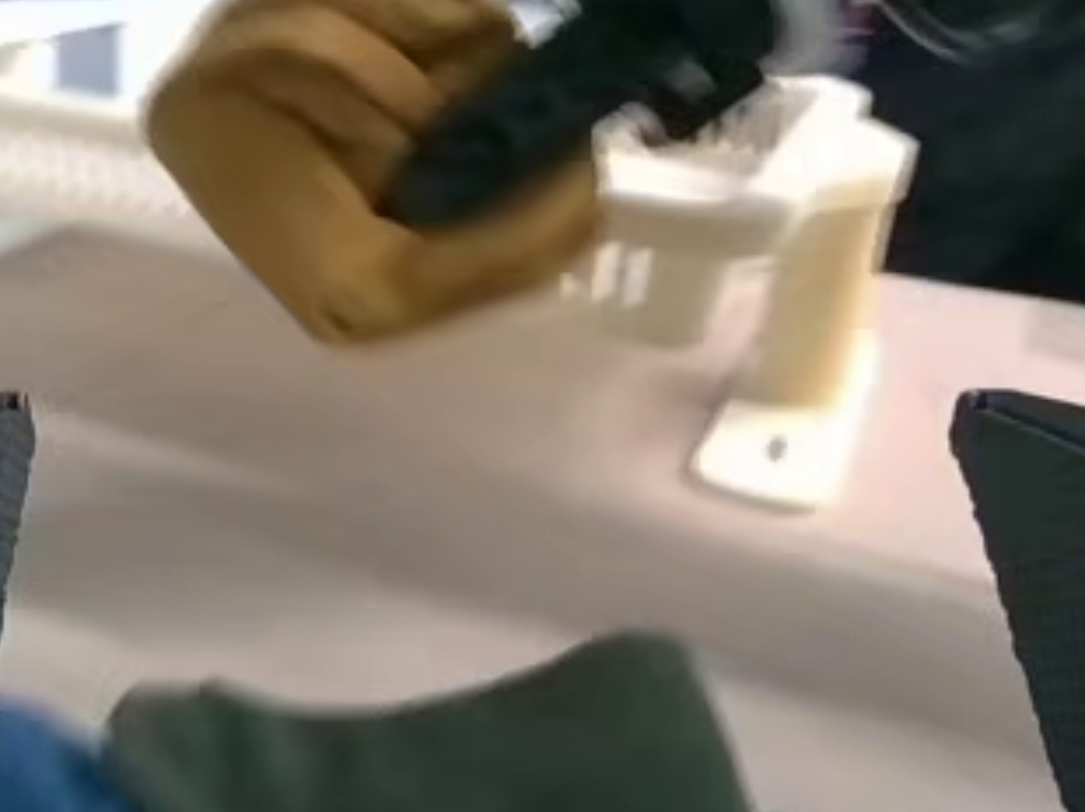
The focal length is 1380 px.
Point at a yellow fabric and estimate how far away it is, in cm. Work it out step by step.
Location: (316, 75)
Edge pixels: (236, 256), (519, 44)
Size in pixels = √((519 − 236)² + (256 − 44)²) = 354 px
True size ≈ 8.3 cm
Depth = focal length × true size ÷ size in pixels = 1380 × 8.3 ÷ 354 = 32.4 cm
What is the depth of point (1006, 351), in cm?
58.0
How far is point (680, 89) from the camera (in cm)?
31.5
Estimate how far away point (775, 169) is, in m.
0.429
